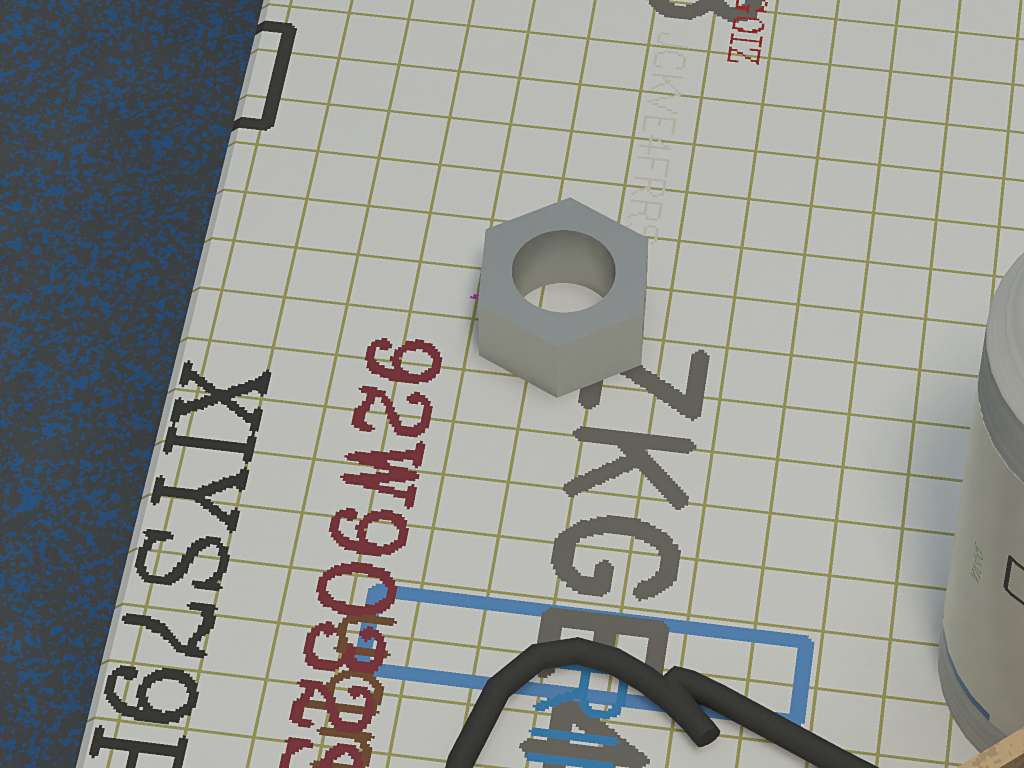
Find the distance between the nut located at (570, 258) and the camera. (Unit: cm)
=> 96.1
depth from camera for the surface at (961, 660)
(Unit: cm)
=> 87.7
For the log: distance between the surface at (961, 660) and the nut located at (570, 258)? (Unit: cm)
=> 14.9
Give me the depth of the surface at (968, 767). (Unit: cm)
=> 75.0
